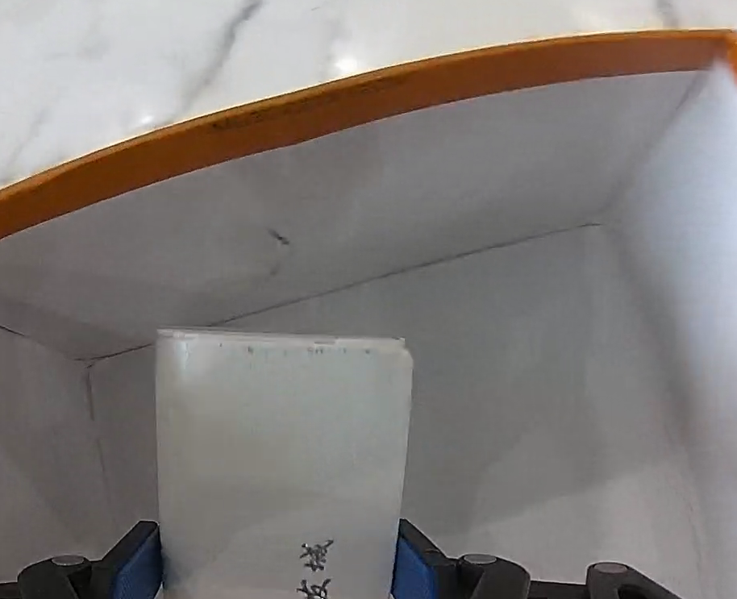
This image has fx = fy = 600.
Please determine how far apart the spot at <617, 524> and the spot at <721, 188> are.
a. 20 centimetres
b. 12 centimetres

b

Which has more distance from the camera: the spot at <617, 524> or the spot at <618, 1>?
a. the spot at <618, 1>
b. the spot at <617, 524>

a

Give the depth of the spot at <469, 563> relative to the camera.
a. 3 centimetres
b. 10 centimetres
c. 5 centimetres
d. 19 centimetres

b

